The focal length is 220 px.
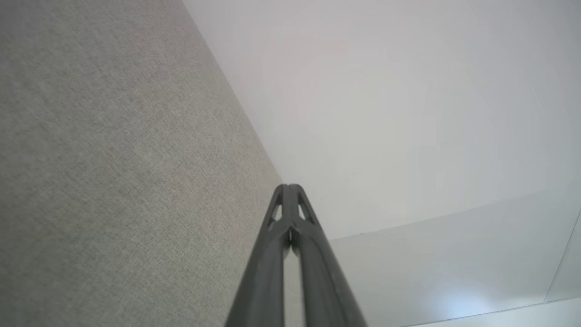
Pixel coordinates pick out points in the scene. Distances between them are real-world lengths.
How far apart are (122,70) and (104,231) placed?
0.122m

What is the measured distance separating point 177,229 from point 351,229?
0.661 meters

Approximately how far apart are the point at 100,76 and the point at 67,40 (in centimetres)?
2.8

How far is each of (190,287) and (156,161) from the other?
103 millimetres

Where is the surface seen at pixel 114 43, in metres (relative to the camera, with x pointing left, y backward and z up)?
(0.139, -0.173, 0.089)

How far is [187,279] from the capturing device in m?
0.172

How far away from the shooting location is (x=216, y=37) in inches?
19.11

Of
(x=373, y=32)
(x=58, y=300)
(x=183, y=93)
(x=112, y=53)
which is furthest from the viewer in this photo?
(x=373, y=32)

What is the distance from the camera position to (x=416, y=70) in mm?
454

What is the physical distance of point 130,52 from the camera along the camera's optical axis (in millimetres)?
185

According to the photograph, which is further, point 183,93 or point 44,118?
point 183,93

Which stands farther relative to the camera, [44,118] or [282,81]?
[282,81]

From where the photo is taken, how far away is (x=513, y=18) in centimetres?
39.6

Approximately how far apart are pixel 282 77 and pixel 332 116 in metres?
0.149

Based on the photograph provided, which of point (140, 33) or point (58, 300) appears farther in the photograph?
point (140, 33)

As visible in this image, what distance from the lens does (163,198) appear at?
0.174 metres

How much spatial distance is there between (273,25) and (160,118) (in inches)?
14.42

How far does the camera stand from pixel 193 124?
234 mm

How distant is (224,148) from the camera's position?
0.279 metres

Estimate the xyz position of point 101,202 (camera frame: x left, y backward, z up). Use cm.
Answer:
(11.6, -13.5, -2.9)

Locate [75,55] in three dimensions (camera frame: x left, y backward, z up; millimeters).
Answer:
(143, -143, 67)

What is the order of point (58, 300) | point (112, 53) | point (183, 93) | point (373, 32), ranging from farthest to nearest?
1. point (373, 32)
2. point (183, 93)
3. point (112, 53)
4. point (58, 300)

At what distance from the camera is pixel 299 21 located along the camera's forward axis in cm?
45.2
